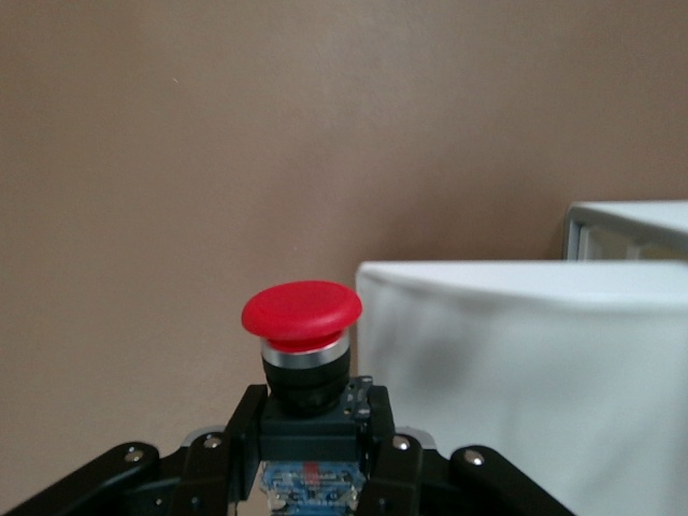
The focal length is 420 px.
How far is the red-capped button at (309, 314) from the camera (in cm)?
13.1
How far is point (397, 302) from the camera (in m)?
0.22
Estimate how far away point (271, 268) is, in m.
0.37
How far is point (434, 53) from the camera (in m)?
0.31
